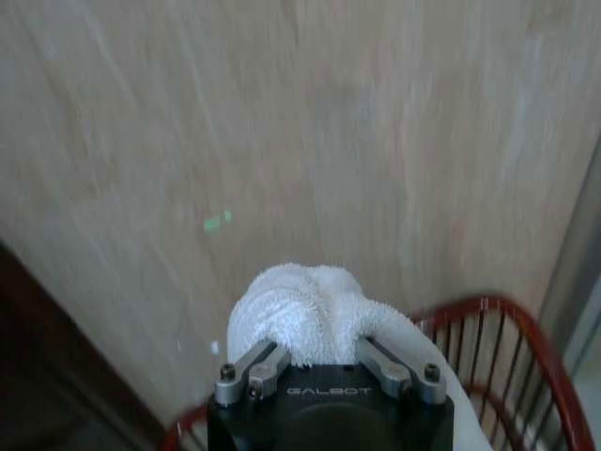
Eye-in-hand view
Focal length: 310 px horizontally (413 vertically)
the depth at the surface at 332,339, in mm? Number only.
143
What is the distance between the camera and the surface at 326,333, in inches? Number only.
5.6
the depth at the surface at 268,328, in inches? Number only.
5.8
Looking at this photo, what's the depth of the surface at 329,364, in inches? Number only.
5.5
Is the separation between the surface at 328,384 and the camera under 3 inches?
No.
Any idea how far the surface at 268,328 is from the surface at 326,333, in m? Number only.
0.028
